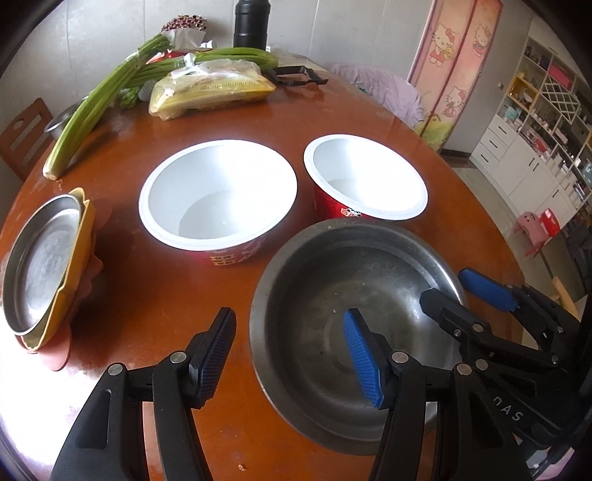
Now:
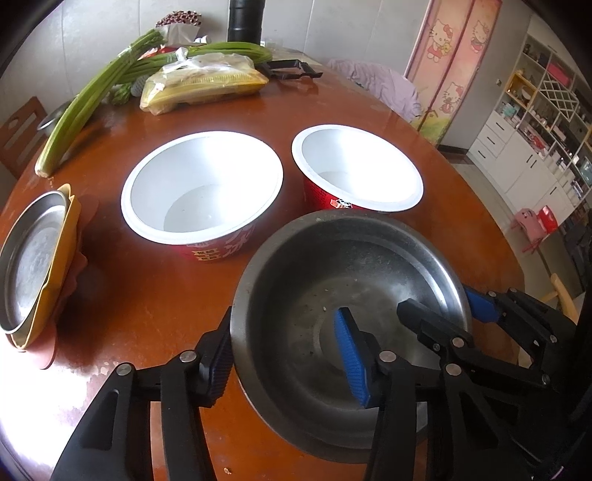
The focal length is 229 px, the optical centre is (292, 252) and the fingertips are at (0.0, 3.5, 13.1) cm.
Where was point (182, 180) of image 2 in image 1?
[196, 187]
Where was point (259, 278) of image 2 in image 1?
[276, 282]
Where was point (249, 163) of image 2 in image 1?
[263, 172]
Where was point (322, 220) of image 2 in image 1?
[333, 227]
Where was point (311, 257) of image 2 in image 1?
[322, 262]
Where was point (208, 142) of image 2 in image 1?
[222, 150]
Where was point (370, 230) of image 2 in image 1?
[378, 237]
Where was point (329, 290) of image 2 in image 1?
[339, 294]
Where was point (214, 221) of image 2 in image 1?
[229, 227]
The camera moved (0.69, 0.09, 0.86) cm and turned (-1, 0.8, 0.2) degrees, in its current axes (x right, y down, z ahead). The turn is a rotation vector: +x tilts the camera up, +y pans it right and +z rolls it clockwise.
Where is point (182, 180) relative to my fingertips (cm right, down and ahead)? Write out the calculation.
Same point in image 1: (196, 187)
Lens distortion: too large to triangulate
Depth by eye ≈ 16.9 cm
Right of the camera ≈ -9.2 cm
Down from the camera ≈ -6.0 cm
Offset = (right, down, depth) − fingertips = (-9.2, -6.0, 16.9) − (0.0, 3.5, 13.1) = (-9.2, -9.5, 3.8) cm
Between the fingers? no
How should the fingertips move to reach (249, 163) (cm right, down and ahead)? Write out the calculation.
Same point in image 1: (263, 172)
Lens distortion: too large to triangulate
Depth by eye ≈ 16.0 cm
Right of the camera ≈ -3.2 cm
Down from the camera ≈ -6.7 cm
Offset = (right, down, depth) − fingertips = (-3.2, -6.7, 16.0) − (0.0, 3.5, 13.1) = (-3.2, -10.2, 2.9) cm
Between the fingers? no
